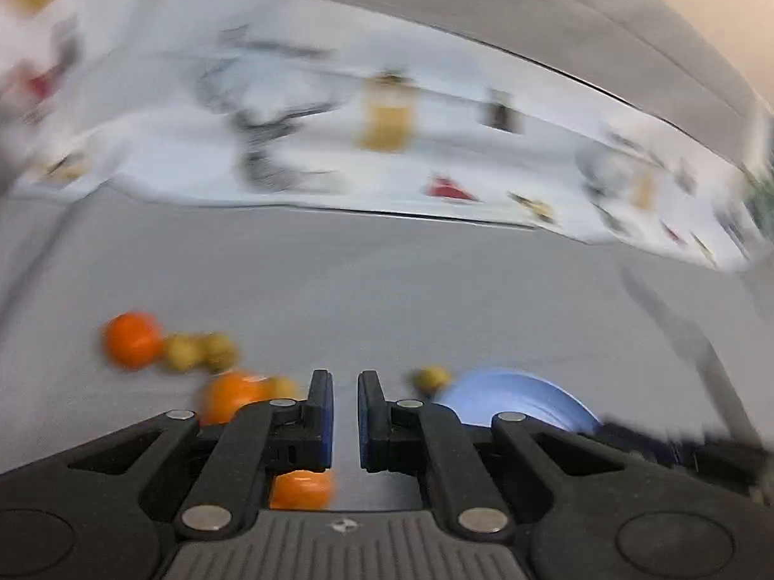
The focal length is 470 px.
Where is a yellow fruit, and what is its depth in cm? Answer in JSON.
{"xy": [183, 348], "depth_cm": 30.3}
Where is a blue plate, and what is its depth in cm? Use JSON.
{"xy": [481, 393], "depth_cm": 36.5}
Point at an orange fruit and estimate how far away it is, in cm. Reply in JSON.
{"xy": [232, 388], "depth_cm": 28.4}
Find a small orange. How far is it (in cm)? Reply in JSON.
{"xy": [133, 342], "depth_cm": 28.6}
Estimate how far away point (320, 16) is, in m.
0.503
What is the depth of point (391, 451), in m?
0.098
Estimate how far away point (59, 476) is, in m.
0.062
